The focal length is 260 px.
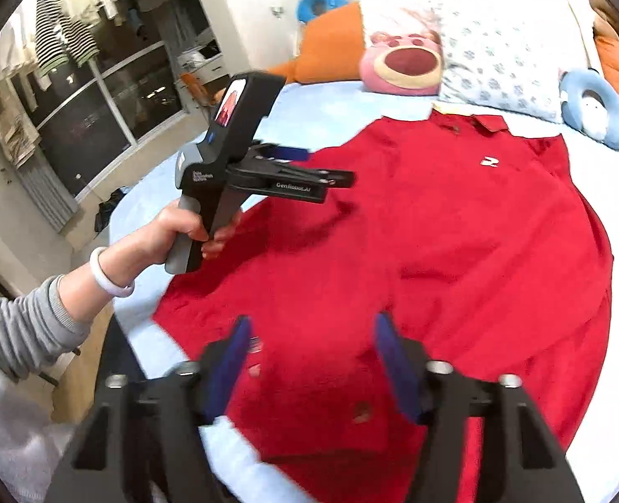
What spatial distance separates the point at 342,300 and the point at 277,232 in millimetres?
141

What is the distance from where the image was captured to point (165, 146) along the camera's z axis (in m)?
2.12

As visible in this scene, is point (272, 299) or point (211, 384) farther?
point (272, 299)

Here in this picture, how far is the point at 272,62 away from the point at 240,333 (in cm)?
158.4

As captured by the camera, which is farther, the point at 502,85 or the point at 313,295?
the point at 502,85

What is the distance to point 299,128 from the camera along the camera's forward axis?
0.67 m

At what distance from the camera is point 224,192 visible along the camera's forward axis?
20.8 cm

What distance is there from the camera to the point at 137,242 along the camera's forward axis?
0.19 metres

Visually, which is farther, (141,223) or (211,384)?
(141,223)

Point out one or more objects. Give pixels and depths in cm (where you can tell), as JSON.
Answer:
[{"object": "pale blue bed", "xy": [323, 108], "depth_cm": 74.6}, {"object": "red jacket", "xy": [440, 245]}, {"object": "pillows", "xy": [502, 49]}, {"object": "blue ring cushion", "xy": [592, 105]}]

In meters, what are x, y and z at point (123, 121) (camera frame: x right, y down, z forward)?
(-1.860, -1.278, 1.792)

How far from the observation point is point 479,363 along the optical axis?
165 millimetres

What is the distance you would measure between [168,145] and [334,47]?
201.3cm

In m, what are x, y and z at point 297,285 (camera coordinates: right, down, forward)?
(-0.013, 0.037, 0.280)

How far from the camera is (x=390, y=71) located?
24.46 inches

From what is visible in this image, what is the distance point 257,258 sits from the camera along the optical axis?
325mm

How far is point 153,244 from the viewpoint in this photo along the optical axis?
7.61 inches

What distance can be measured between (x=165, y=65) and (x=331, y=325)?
291.7 centimetres
